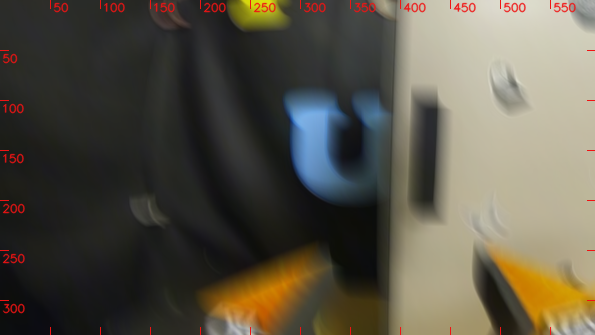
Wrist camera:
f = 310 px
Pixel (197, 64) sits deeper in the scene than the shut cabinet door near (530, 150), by 630 mm.
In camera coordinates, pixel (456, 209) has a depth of 324 mm.
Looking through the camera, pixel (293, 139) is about 858 mm away.
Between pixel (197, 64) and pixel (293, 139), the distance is 432 mm.
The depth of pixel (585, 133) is 238 mm.
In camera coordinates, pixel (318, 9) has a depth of 797 mm.
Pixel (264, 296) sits 122 mm from the camera.
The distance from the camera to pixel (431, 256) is 348 mm.
